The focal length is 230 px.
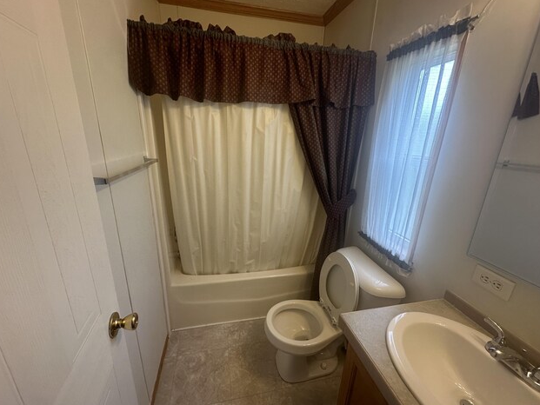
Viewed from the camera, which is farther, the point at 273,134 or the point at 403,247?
the point at 273,134

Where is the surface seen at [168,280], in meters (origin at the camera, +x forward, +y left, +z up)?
(1.71, 0.76, -0.58)

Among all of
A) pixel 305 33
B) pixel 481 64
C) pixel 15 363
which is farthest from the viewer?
pixel 305 33

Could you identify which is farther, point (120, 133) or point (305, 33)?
point (305, 33)

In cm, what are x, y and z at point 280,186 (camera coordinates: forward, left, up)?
(177, -8, 12)

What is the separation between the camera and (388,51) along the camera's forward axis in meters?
1.41

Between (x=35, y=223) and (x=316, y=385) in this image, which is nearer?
(x=35, y=223)

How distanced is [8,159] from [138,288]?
40.3 inches

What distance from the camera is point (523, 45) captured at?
2.65ft

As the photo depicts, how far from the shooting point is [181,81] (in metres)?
1.32

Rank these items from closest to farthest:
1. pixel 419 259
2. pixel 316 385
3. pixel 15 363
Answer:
pixel 15 363, pixel 419 259, pixel 316 385

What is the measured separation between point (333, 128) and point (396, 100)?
1.32 ft

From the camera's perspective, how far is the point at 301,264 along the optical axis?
209cm

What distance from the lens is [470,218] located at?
3.24 feet

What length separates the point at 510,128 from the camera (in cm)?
84

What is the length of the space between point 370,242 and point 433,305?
569 millimetres

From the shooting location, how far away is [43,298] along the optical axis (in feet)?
1.27

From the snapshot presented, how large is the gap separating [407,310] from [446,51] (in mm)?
1144

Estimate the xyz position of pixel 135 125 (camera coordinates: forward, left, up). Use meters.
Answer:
(1.23, 0.73, 0.41)

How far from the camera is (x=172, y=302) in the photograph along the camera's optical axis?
1.78 meters

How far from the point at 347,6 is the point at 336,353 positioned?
2513 millimetres

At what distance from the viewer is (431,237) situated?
1.16m

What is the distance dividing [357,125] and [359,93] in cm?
21
